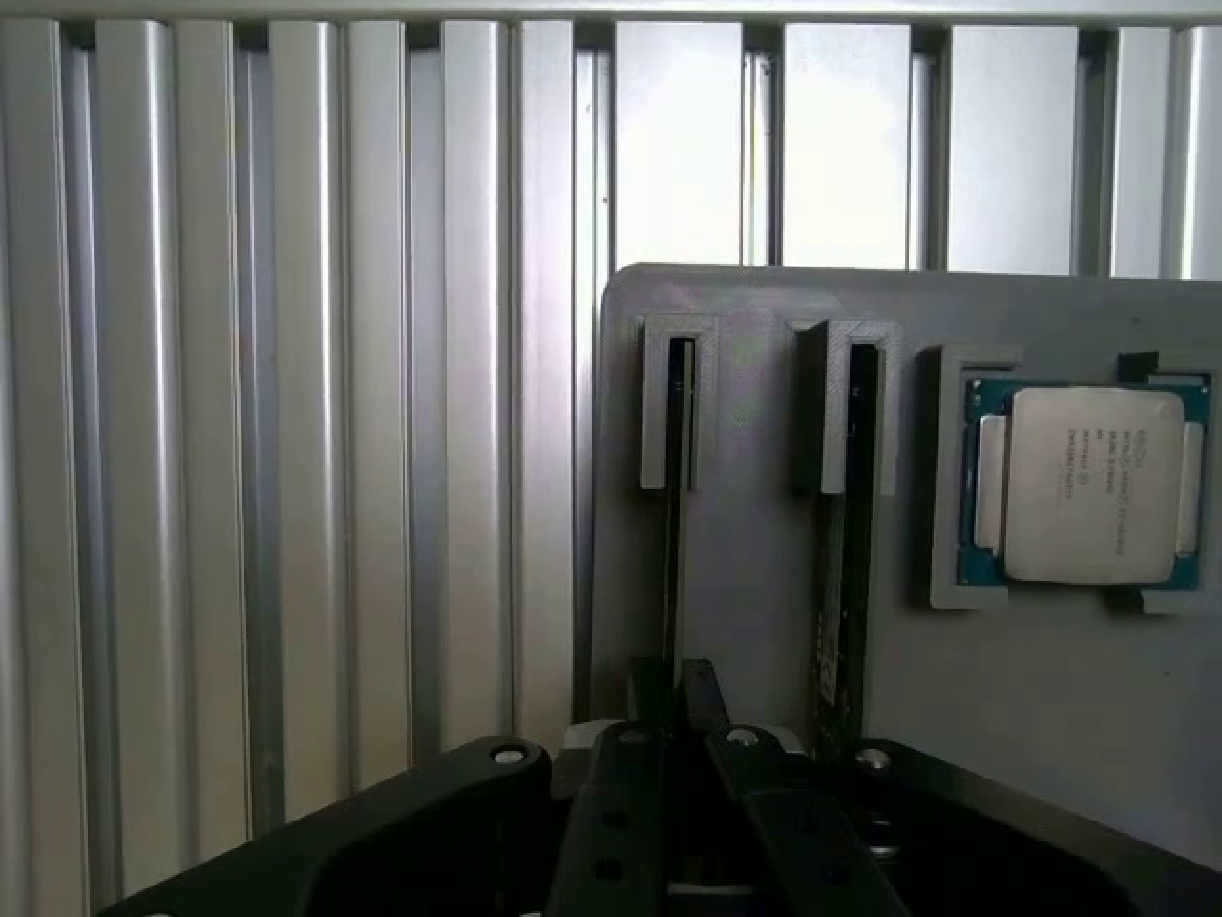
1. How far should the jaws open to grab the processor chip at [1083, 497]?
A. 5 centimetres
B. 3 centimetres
A
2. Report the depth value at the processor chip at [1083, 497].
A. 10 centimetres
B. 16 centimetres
B
